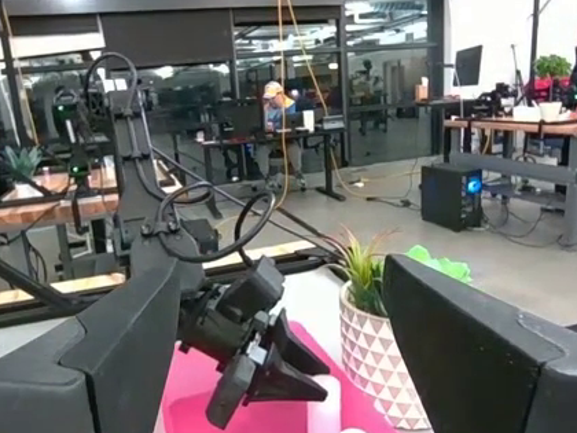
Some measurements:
**Say how far the tool tip is from the pink tray located at (268, 425). Report lengths in mm. Roughly is fine. Leave out the unit.**
433

